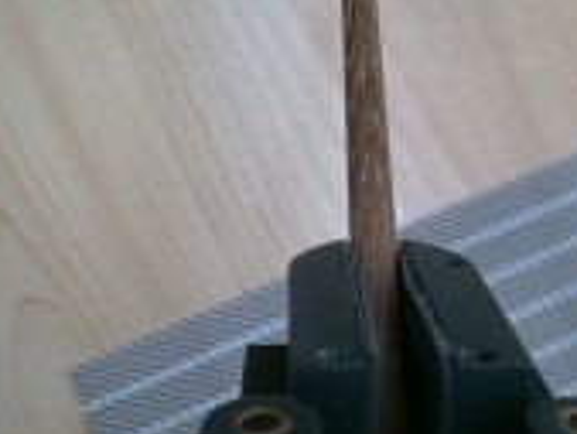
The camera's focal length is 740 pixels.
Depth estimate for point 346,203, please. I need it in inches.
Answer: 8.7 in
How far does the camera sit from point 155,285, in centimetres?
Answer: 21.2 cm
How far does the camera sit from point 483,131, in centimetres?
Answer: 23.0 cm
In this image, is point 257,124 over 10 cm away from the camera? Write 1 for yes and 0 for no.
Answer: 1
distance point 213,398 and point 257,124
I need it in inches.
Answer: 3.3 in
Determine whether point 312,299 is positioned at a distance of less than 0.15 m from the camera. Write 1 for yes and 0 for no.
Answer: 1
